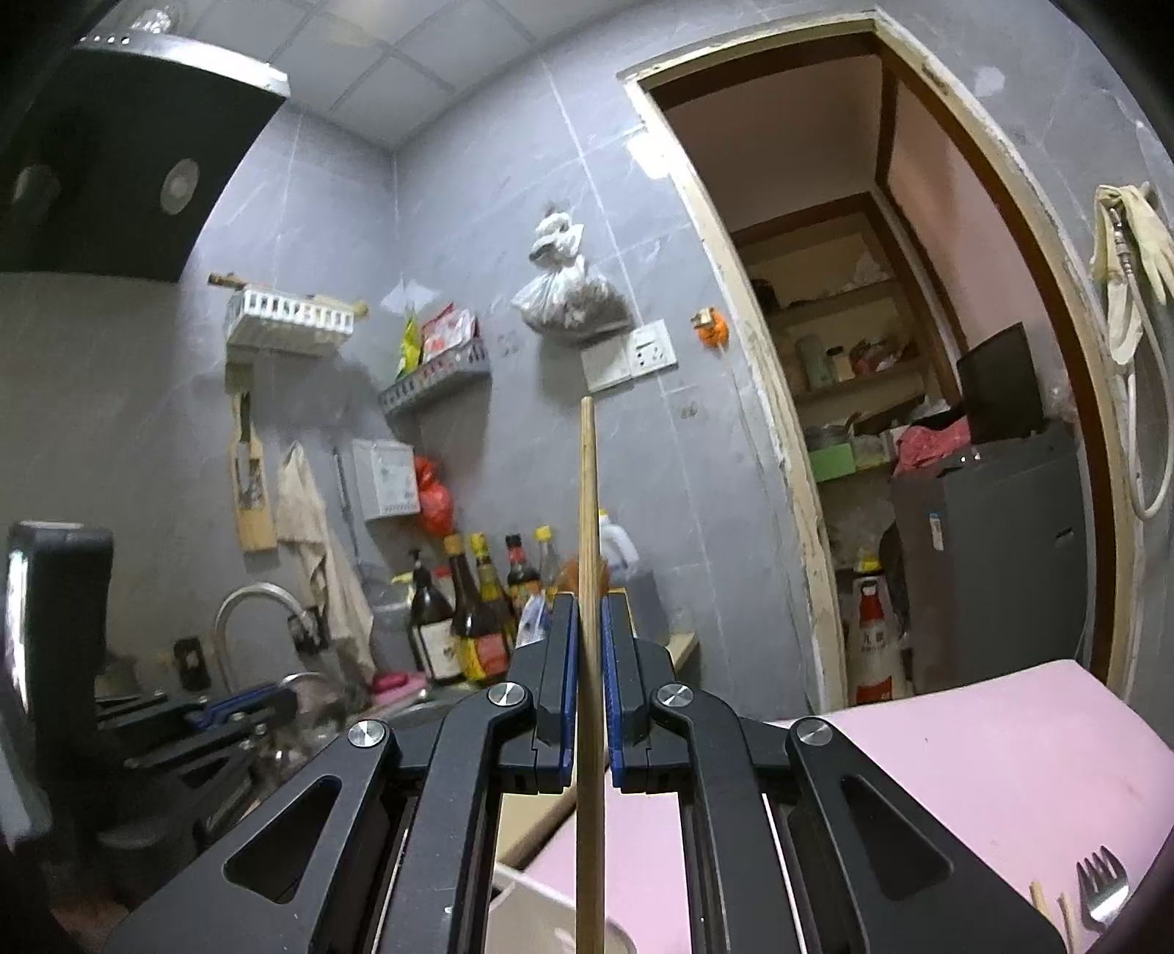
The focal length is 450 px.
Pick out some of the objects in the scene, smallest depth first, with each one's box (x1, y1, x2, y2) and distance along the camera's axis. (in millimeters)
- white plastic basket: [225, 286, 354, 357]; 581 mm
- beige cloth: [274, 442, 375, 684]; 669 mm
- dark glass bottle: [444, 534, 508, 684]; 708 mm
- white plastic container: [599, 509, 639, 578]; 734 mm
- white plastic bag: [512, 211, 631, 343]; 735 mm
- dark glass bottle: [409, 549, 463, 685]; 751 mm
- dark glass bottle: [470, 534, 517, 653]; 806 mm
- dark glass bottle: [506, 534, 542, 619]; 843 mm
- red plastic bag: [414, 455, 455, 537]; 911 mm
- red plastic bag: [894, 416, 971, 474]; 1348 mm

